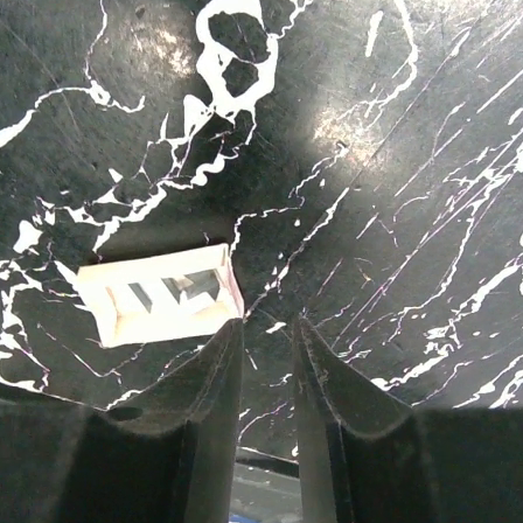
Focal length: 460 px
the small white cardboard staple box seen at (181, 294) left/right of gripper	Left.
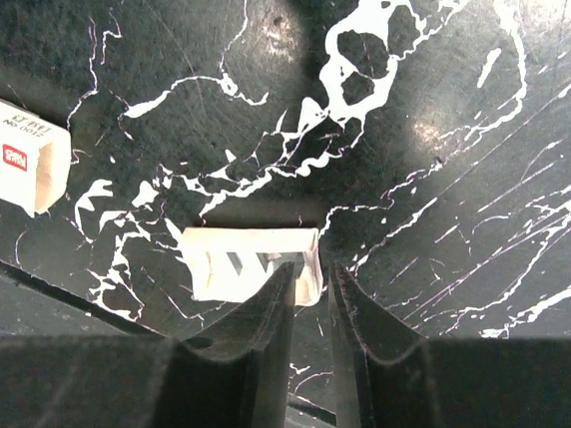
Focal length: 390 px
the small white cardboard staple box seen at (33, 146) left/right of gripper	Left.
